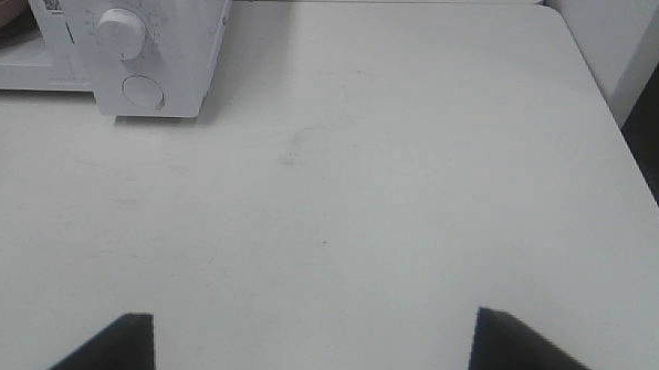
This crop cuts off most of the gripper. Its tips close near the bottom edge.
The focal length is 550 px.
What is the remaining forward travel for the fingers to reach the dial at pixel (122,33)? 362 millimetres
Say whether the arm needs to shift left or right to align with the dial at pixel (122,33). left
